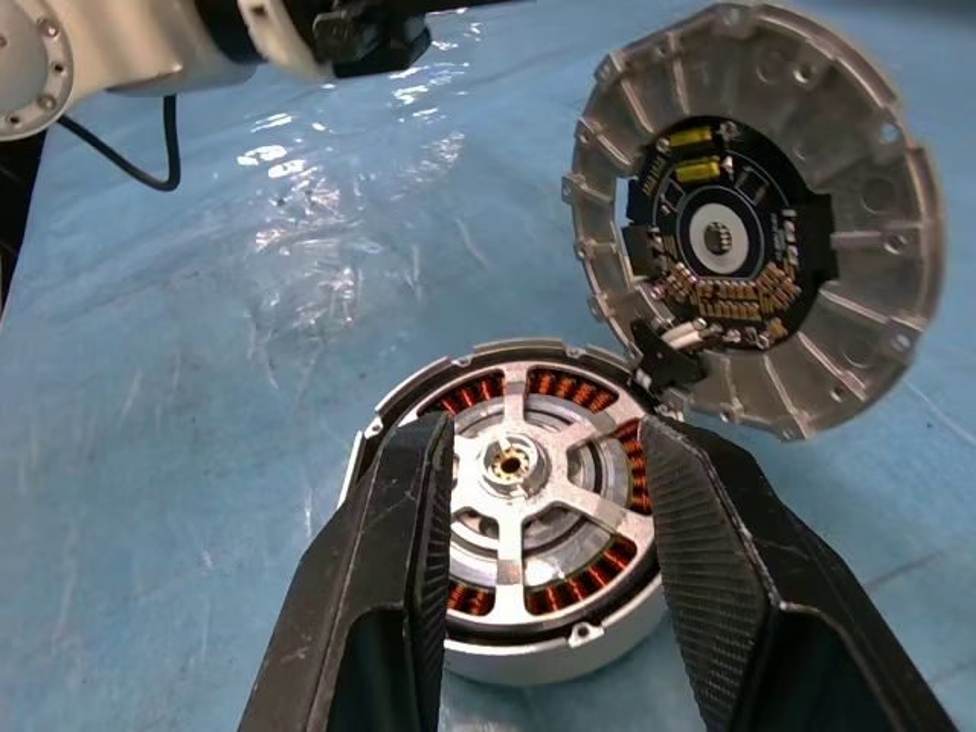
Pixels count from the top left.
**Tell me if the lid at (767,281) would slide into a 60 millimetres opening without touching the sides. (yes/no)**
no

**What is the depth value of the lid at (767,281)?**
Roughly 13.2 centimetres.

